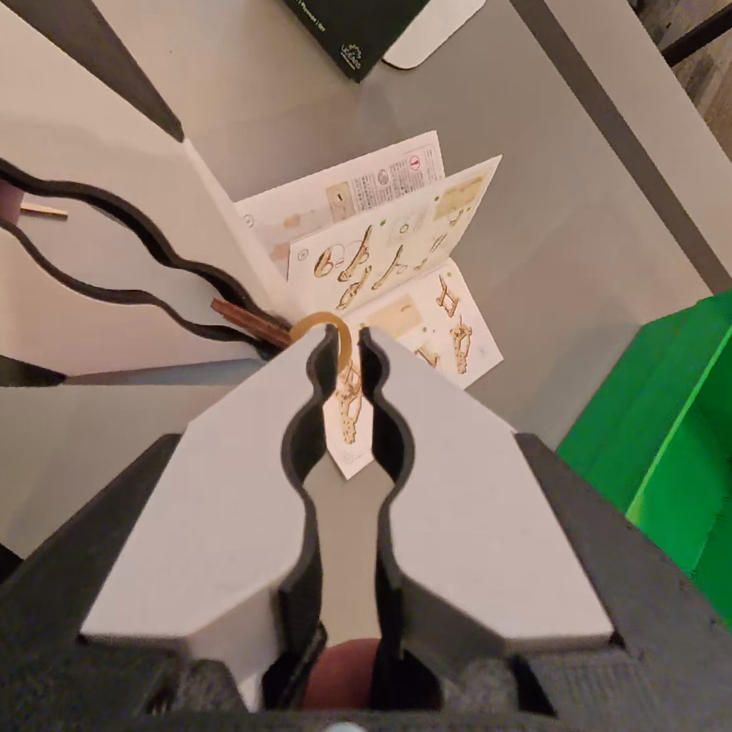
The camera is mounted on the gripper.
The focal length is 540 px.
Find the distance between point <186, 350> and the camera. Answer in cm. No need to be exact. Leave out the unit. 13
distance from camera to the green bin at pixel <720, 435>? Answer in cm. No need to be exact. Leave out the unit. 54
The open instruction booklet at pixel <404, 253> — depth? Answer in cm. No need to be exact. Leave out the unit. 34
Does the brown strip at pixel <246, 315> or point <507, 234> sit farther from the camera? point <507, 234>
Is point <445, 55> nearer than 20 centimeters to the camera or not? no
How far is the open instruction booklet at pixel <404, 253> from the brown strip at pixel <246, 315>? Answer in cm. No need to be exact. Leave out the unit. 23
